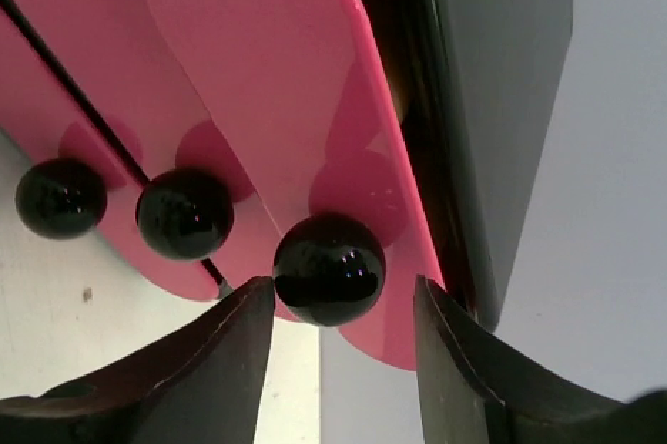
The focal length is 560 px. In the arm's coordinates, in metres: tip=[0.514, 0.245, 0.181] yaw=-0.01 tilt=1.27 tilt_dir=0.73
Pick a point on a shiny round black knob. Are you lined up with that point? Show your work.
Shiny round black knob: pixel (185, 217)
Spot straight below the gripper: (341, 291)
Gap right in the picture ≈ 0.006 m (measured parallel to the ground, though from here the point appears left of the landing spot)
Gap up in the picture ≈ 0.015 m
Picture right, in the arm's axes = (cos(yaw), sin(yaw)) = (cos(-0.01), sin(-0.01)) = (1.000, -0.010)
Picture up, in the arm's axes = (-sin(yaw), cos(yaw)) = (0.010, 1.000)
Move = gap right × picture right + gap up × picture up = 0.006 × (1.000, -0.010) + 0.015 × (0.010, 1.000) = (0.006, 0.015) m
Target = tip + move = (0.514, 0.245) + (0.006, 0.015) = (0.520, 0.260) m
Distance to move = √(0.006² + 0.015²) = 0.016 m
Lined up (within 0.02 m)? 0.016 < 0.02, so yes
